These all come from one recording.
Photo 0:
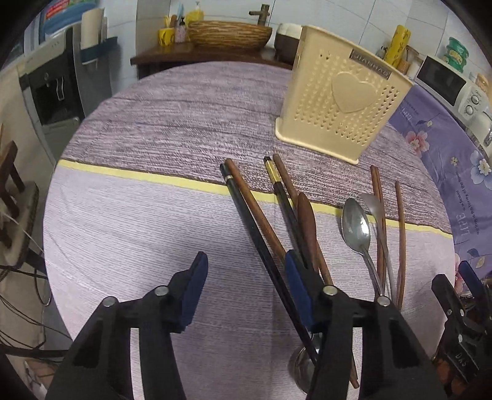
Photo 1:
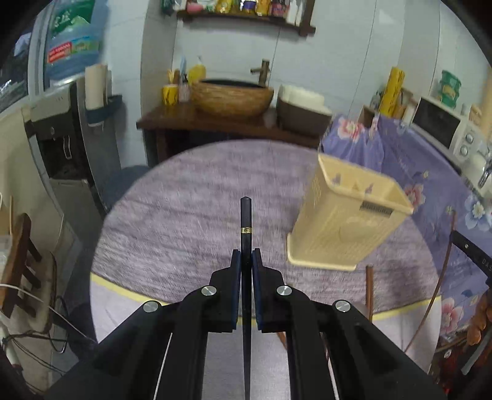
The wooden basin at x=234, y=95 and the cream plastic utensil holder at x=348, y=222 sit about 641 millimetres from each other.
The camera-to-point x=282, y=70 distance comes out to 891 millimetres.
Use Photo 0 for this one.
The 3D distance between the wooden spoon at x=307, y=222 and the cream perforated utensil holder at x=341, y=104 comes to 143 millimetres.
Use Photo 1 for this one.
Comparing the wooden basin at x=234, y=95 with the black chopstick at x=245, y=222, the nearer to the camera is the black chopstick.
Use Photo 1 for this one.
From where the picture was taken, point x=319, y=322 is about 60 millimetres away.
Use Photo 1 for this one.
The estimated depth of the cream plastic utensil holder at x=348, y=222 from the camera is 203 millimetres.
